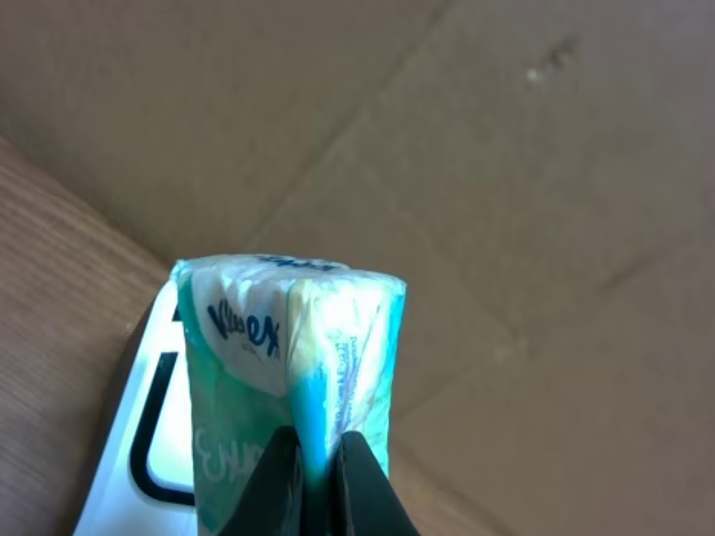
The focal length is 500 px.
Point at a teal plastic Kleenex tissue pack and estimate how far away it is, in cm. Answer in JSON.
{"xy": [290, 319], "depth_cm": 8.6}
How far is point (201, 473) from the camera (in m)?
0.12
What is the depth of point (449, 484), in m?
0.35
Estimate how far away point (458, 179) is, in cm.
23.1
